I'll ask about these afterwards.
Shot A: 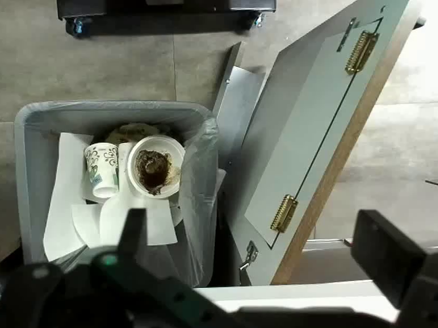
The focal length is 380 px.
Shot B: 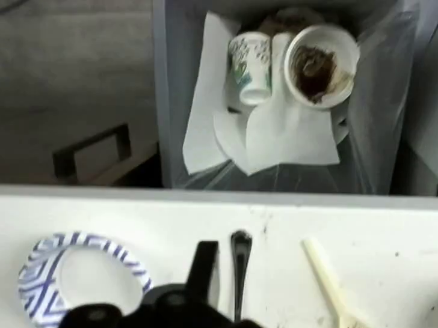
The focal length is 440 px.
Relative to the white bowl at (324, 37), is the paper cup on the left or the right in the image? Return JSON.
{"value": "left"}
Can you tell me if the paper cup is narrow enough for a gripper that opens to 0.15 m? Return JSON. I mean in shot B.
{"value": true}
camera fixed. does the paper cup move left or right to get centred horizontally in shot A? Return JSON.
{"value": "right"}
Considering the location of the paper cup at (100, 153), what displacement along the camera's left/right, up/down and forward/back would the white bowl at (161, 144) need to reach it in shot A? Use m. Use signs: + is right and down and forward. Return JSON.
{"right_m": -0.143, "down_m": 0.026, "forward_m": -0.040}
